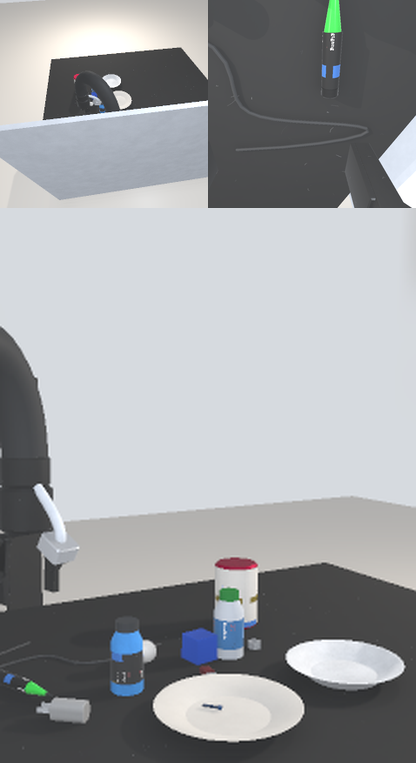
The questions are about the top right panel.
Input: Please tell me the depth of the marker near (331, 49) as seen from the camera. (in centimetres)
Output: 16.4
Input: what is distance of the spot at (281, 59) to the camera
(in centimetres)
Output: 18.3
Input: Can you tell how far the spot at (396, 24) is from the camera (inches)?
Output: 6.9
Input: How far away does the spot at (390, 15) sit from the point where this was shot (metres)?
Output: 0.171
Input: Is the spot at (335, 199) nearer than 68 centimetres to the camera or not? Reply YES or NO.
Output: YES
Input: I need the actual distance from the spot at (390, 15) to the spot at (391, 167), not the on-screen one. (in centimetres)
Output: 34.9
